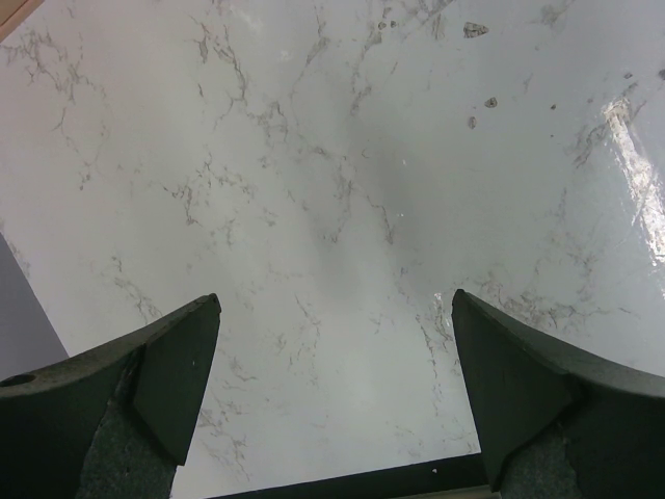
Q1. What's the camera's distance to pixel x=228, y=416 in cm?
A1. 28.7 cm

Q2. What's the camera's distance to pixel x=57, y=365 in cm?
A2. 8.4 cm

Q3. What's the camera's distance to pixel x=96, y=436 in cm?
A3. 7.4 cm

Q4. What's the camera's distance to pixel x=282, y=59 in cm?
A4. 21.4 cm

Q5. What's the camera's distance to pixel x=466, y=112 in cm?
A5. 19.7 cm

